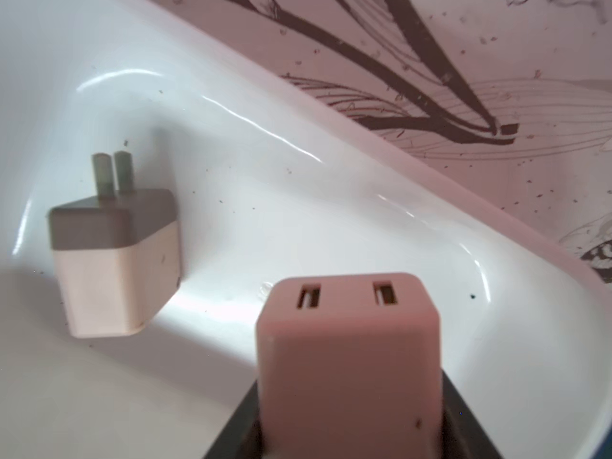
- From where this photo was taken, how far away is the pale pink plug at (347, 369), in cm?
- 6.9 cm
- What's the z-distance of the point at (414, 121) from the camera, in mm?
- 145 mm
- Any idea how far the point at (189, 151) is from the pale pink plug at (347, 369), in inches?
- 4.8 in
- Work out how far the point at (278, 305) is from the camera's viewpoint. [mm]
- 77 mm
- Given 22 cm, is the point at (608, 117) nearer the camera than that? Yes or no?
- Yes
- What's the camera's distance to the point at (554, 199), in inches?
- 5.9 in
